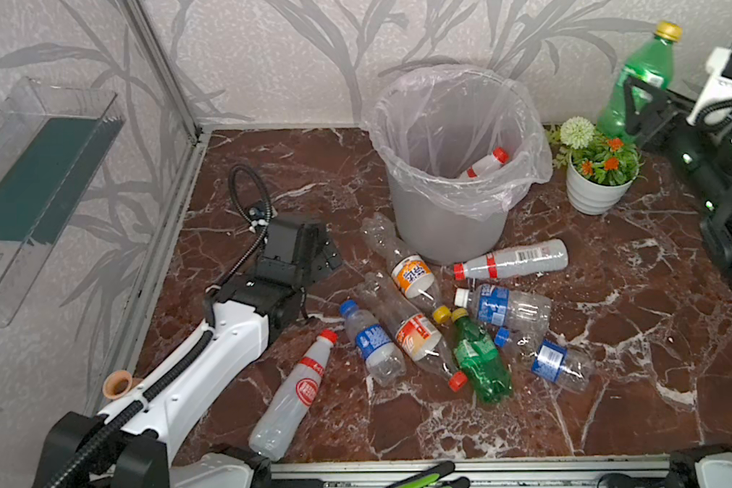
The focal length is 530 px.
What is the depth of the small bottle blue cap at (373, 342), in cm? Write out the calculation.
Edge pixels: (349, 298), (397, 385)
Physical size ≈ 16.8 cm
Size in the image = sqrt((397 - 349)^2 + (385 - 298)^2) = 99 px
Depth = focal length * physical size / size in the image = 530 * 16.8 / 99 = 89.9 cm
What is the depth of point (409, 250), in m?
0.988
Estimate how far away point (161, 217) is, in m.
1.133
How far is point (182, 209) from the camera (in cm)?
110.5
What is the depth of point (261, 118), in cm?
125.2
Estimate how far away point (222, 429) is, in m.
0.820
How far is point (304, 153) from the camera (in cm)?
119.9
